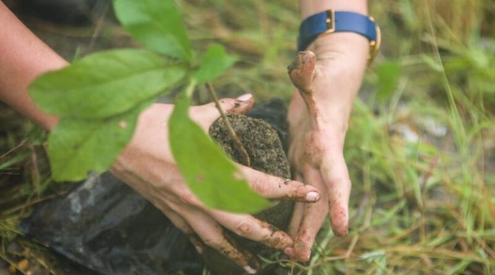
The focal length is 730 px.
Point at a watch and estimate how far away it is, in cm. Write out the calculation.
Position in the image: (339, 26)
Opposite edges: (300, 26), (379, 30)
Size in the image = √((379 − 300)² + (30 − 26)²) = 79 px
True size ≈ 6.6 cm
Depth = focal length × true size ÷ size in the image = 730 × 6.6 ÷ 79 = 61.0 cm
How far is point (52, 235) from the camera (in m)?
0.56
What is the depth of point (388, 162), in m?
0.72
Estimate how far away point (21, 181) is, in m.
0.60
